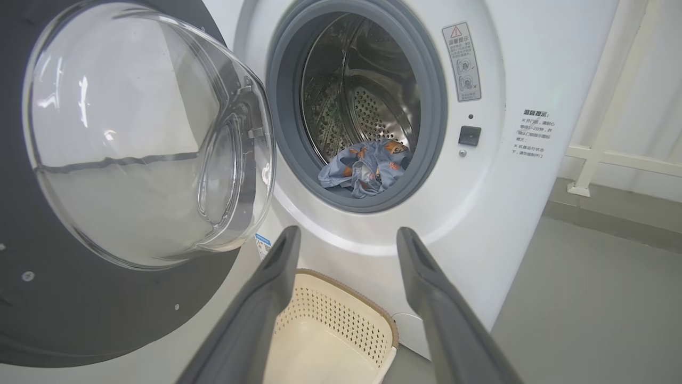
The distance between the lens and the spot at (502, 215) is 31.3 cm.
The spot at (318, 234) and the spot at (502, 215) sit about 34.2 cm from each other.
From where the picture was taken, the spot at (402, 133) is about 74.8 cm away.
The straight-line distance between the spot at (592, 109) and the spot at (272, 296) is 133.6 cm.
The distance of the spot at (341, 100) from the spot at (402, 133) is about 21.5 cm.
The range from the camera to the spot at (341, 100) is 80.3 cm.
